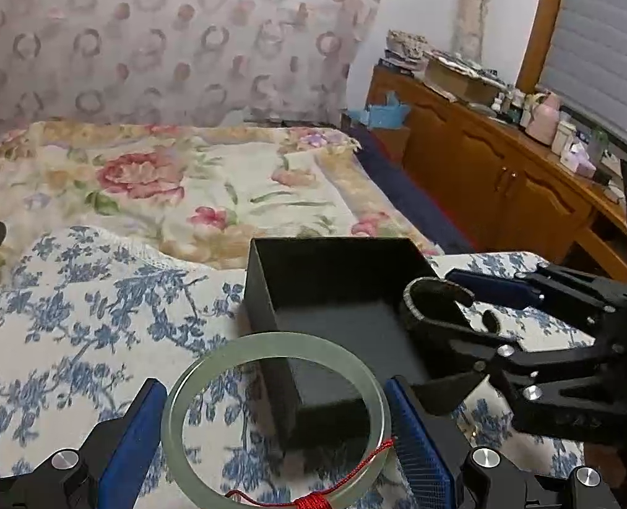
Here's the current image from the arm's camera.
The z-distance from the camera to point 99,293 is 255mm.
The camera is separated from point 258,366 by 241mm.
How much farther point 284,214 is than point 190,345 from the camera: 693mm.
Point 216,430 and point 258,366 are 55mm apart.
